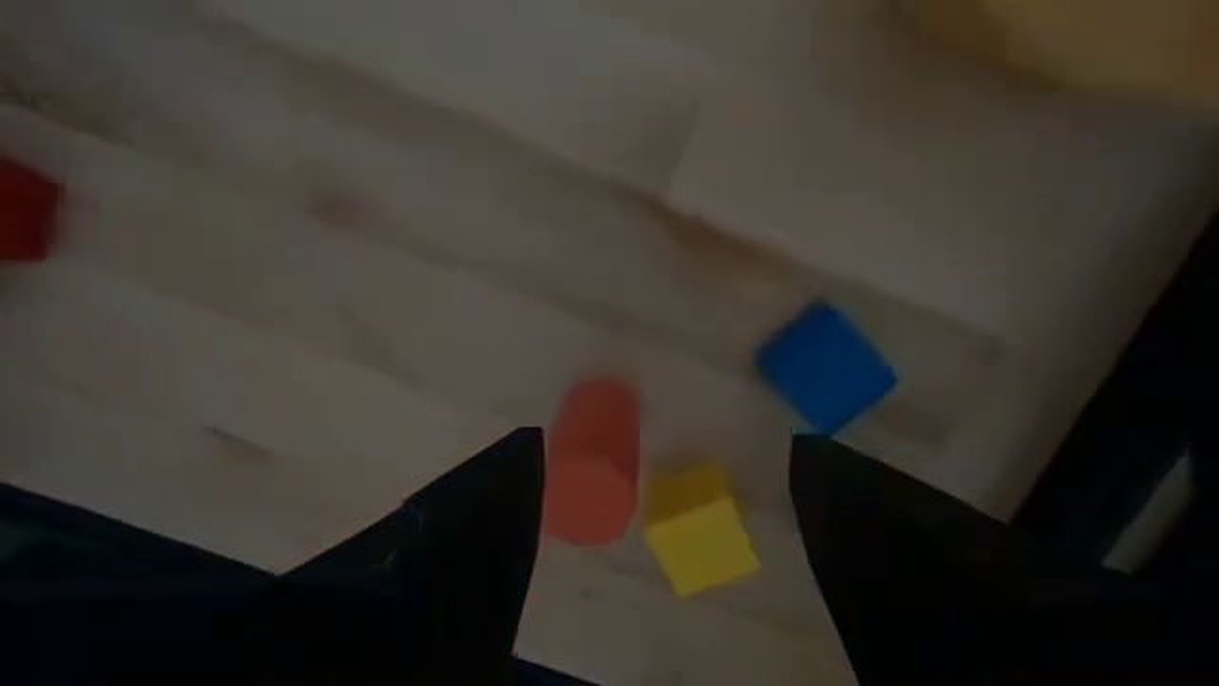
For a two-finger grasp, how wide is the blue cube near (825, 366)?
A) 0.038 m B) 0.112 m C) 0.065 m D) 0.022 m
A)
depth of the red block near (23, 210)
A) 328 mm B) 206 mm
B)
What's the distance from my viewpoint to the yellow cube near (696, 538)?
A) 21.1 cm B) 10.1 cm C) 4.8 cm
A)
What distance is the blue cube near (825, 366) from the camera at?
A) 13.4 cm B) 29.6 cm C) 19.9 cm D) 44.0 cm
C)
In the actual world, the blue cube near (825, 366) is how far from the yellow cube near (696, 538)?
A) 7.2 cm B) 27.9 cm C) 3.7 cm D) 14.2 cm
A)
